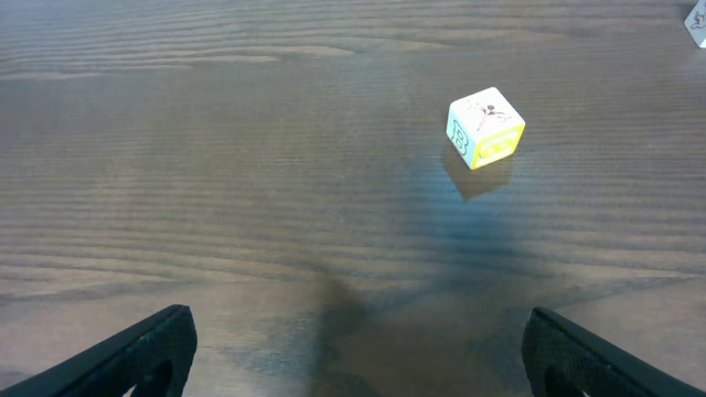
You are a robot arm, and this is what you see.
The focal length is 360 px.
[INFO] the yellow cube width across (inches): 1.5
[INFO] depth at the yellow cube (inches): 7.6
